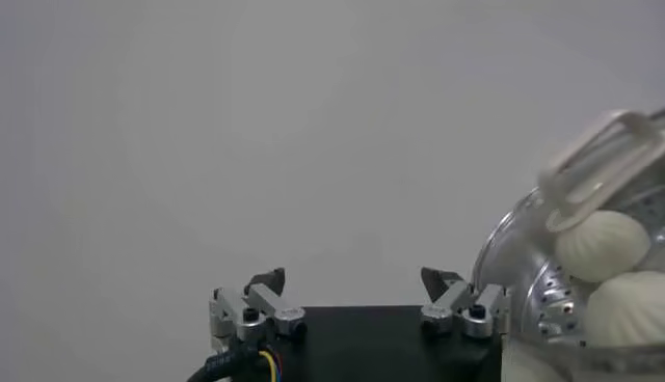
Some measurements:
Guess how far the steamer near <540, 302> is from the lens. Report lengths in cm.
Estimated at 34.7 cm.
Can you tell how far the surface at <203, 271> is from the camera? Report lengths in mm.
590 mm, roughly.
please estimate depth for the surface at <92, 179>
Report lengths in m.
Roughly 0.584 m from the viewpoint.
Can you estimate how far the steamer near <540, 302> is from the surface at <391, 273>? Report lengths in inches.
The distance is about 10.8 in.
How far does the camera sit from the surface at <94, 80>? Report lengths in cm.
The camera is 58.1 cm from the surface at <94, 80>.
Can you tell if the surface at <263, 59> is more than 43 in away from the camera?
No
